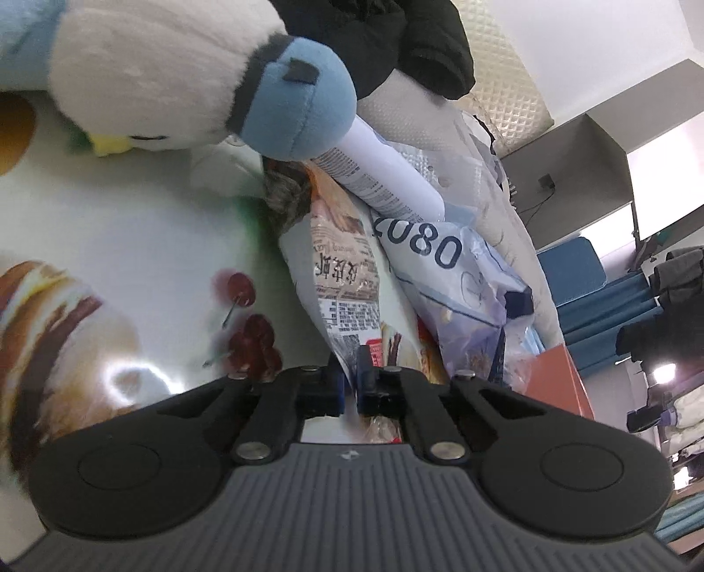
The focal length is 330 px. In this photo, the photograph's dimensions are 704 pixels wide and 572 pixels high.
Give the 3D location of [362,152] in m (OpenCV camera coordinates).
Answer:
(0.009, -0.103, 0.260)

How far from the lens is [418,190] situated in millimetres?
300

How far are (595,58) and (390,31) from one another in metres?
1.858

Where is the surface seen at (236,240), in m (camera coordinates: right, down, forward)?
(-0.066, -0.021, 0.182)

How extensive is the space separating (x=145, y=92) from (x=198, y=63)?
0.024 m

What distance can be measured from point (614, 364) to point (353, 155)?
2.481 metres

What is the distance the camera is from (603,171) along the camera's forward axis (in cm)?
154.4

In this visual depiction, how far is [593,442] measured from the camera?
5.2cm

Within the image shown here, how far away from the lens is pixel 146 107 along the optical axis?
10.1cm

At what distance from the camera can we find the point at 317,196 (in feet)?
0.569

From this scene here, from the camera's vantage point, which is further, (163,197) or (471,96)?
(471,96)

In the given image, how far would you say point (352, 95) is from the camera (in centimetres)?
14.1

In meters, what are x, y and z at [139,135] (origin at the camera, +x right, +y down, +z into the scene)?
(-0.097, -0.064, 0.117)

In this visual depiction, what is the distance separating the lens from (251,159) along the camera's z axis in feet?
0.724

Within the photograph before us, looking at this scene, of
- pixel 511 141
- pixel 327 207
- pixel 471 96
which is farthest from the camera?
pixel 511 141

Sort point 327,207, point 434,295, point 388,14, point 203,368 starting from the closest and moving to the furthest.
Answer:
point 203,368
point 327,207
point 434,295
point 388,14

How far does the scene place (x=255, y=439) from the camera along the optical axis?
64 mm

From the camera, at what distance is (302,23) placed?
25.4cm

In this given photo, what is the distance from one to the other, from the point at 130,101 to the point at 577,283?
189.8 cm

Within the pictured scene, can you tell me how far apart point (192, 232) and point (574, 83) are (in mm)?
2151

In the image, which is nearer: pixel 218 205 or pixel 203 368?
pixel 203 368

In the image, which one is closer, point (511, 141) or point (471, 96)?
point (471, 96)

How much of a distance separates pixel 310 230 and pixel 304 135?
47 millimetres
